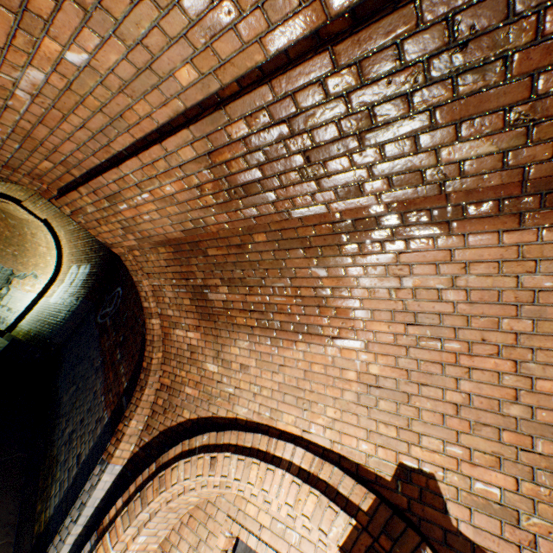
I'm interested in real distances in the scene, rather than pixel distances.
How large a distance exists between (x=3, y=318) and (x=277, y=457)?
1410 cm

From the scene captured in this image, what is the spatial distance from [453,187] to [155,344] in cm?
410

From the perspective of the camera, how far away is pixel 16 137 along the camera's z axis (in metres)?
2.32

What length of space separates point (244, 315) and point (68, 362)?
5.88m

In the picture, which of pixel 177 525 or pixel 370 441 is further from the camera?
pixel 177 525

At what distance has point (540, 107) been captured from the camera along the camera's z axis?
1011 mm

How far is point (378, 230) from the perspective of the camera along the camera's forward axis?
184cm

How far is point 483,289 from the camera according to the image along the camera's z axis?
1684 millimetres

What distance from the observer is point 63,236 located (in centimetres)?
1104

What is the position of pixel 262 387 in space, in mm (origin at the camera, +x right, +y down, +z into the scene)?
(-154, 1199, 2986)

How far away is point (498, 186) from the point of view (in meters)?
1.38

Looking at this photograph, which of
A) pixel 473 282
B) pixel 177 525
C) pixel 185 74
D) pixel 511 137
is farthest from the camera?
pixel 177 525

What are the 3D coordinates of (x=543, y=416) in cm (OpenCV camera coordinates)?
(161, 84, 166)

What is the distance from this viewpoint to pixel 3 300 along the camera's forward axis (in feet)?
38.7

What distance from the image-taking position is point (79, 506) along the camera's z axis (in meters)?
3.44

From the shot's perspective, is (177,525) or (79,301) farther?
(79,301)

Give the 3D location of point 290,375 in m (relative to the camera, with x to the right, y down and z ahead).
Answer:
(0.14, 0.99, 2.77)

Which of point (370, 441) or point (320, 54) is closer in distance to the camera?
point (320, 54)

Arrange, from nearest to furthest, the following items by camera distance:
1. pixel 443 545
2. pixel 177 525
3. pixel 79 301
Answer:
pixel 443 545 < pixel 177 525 < pixel 79 301

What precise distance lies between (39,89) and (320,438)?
3355mm

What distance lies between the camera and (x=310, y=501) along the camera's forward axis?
85.8 inches

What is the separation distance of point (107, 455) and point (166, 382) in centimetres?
114

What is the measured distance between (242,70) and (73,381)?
6844mm
